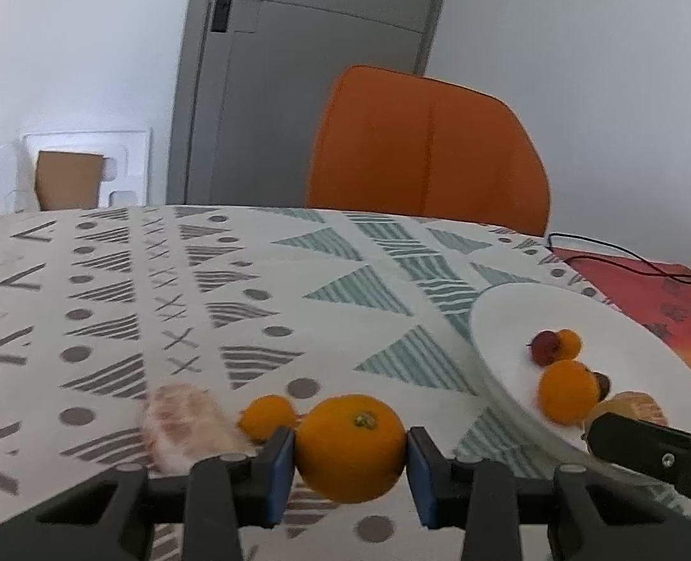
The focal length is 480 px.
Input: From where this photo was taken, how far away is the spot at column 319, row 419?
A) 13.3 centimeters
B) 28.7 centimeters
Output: A
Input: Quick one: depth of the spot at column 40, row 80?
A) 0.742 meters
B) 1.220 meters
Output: B
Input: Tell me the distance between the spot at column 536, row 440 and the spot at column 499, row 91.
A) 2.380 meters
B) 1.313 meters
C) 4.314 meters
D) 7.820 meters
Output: B
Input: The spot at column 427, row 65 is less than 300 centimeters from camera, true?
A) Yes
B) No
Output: A
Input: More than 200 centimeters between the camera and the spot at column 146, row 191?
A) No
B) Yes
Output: A
